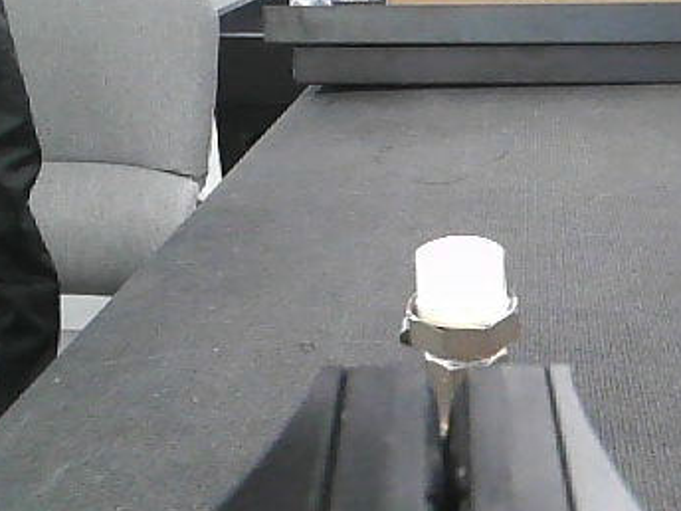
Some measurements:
Q: Tell me how far into the scene the spot at (254, 187) sits, measured from the camera. (Unit: metres) Format: JSON
A: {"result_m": 0.706}
Q: Work out whether the spot at (117, 327) or the spot at (569, 18) is the more distant one. Format: JSON
A: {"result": "spot at (569, 18)"}
Q: What's the straight distance from the spot at (569, 18) over to the spot at (90, 333), in metres? Format: JSON
A: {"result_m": 0.539}
Q: the camera and the spot at (291, 137) less than 0.6 metres apart? Format: JSON
A: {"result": false}
Q: If you stretched a string from the spot at (428, 139) straight to the spot at (400, 353), how long would it be, in metres? Format: JSON
A: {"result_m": 0.335}
Q: Can you measure the spot at (117, 327) to the spot at (254, 187), in metres? Format: JSON
A: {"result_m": 0.207}
Q: Give me the range from the camera to the spot at (428, 139). (Unit: metres) Format: JSON
A: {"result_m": 0.774}
